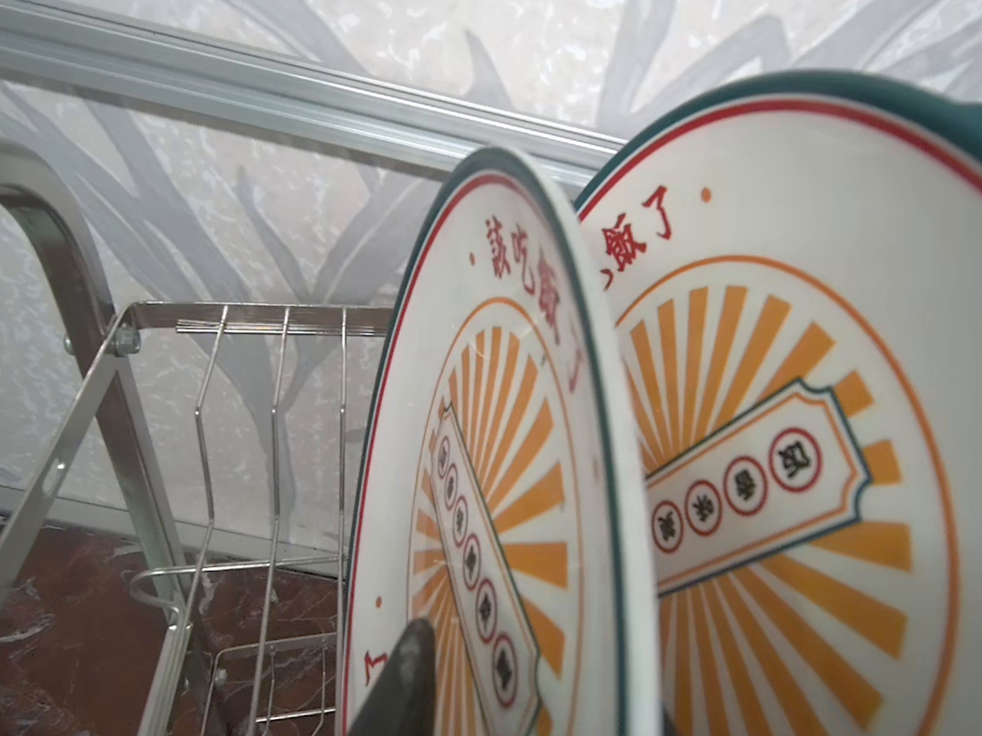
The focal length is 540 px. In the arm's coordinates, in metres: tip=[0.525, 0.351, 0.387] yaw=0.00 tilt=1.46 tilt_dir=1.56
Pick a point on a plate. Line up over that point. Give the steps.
Plate: at (500, 511)
Going straight down, the gripper lands at: (497, 643)
Error right in the picture: about 0.002 m
Error up in the picture: about 0.031 m
Picture right, in the arm's axes = (cos(yaw), sin(yaw)) = (cos(0.00), sin(0.00)) = (1.000, 0.000)
Picture up, in the arm's axes = (-sin(yaw), cos(yaw)) = (0.000, 1.000)
Move = error right * picture right + error up * picture up = 0.002 * (1.000, 0.000) + 0.031 * (0.000, 1.000) = (0.002, 0.031) m
Goal = tip + move = (0.525, 0.351) + (0.002, 0.031) = (0.527, 0.382) m
Distance to move = sqrt(0.002^2 + 0.031^2) = 0.031 m
Lined up before the move (within 0.02 m)? 0.031 >= 0.02, so no
